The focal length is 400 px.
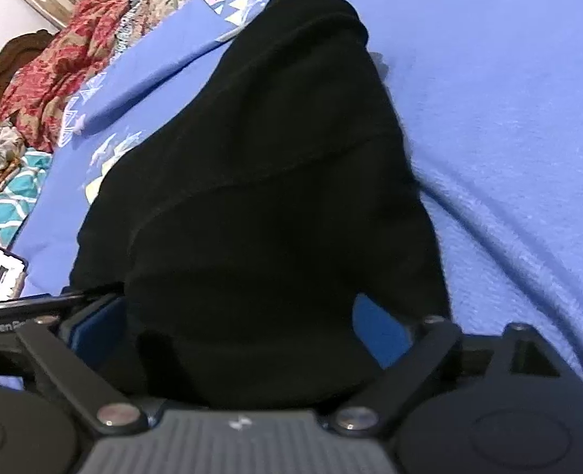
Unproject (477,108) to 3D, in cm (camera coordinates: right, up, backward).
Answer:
(9.0, 5.8, -17.1)

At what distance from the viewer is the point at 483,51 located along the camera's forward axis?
0.617ft

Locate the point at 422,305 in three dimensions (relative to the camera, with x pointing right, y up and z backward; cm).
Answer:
(4.4, -2.3, -12.9)

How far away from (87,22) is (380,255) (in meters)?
1.134

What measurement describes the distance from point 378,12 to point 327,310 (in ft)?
0.885

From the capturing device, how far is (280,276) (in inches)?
5.51

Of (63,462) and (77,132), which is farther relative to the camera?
(77,132)

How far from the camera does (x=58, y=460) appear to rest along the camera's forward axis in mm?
42

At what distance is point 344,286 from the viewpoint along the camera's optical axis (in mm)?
140

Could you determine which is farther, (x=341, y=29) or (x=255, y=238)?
(x=341, y=29)

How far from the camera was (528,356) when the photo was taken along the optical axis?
0.268ft

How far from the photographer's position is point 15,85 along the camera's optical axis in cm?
105.0

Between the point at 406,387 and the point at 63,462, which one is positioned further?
the point at 406,387

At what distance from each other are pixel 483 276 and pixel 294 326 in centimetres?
6.9

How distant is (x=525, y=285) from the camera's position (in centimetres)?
11.9

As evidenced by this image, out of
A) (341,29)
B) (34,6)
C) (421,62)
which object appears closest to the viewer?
(341,29)

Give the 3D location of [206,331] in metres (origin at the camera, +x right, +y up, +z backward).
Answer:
(-0.029, -0.033, -0.136)

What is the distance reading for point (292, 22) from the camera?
6.84 inches

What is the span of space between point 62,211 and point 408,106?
54.4 cm

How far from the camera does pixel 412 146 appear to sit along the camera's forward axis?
0.181m

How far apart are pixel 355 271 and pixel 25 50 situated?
170.2 centimetres

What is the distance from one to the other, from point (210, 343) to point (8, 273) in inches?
22.60

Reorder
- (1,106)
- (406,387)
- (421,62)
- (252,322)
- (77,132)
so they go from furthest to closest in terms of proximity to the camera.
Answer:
(1,106) → (77,132) → (421,62) → (252,322) → (406,387)
